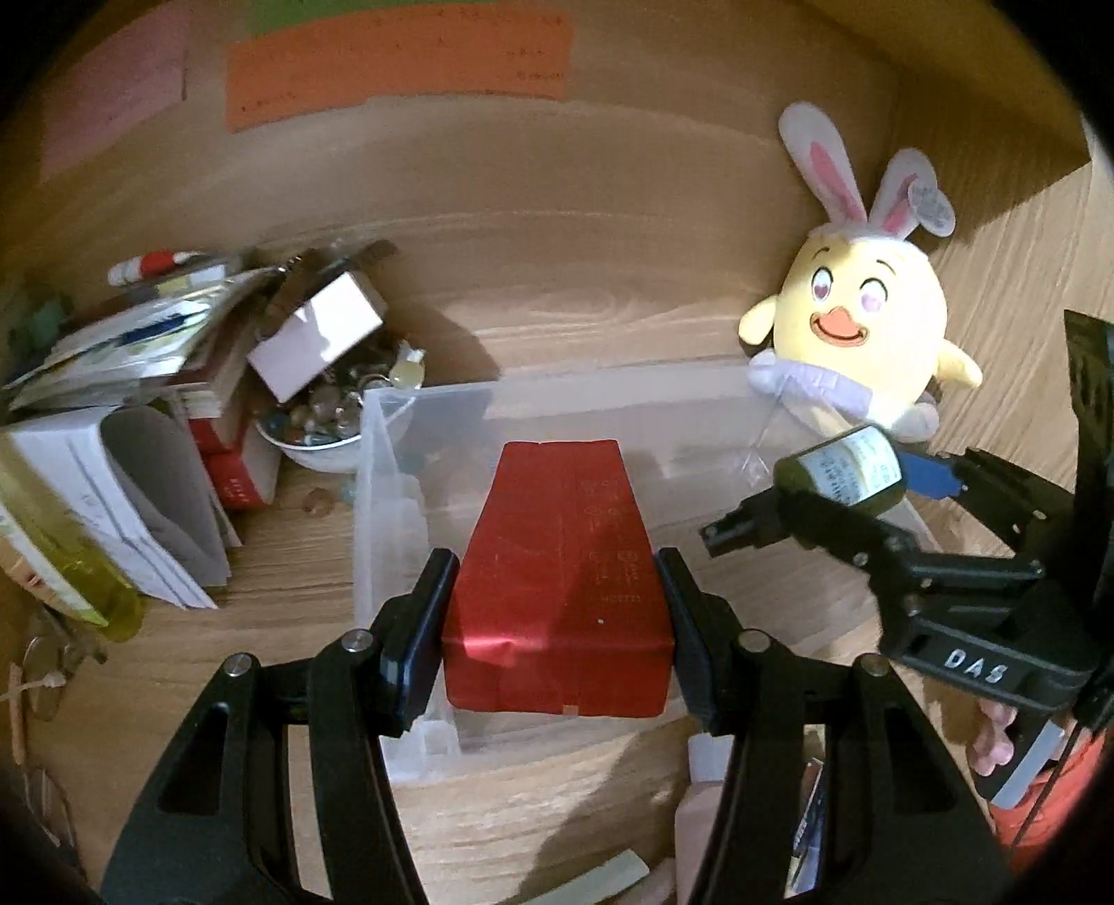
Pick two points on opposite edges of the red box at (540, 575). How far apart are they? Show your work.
Actual size ≈ 4.9 cm
Opposite edges: (459, 573), (658, 580)
Size in the image = √((658 − 459)² + (580 − 573)²) = 199 px
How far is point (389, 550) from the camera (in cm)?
16.0
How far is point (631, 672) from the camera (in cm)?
8.3
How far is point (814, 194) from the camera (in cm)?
26.6
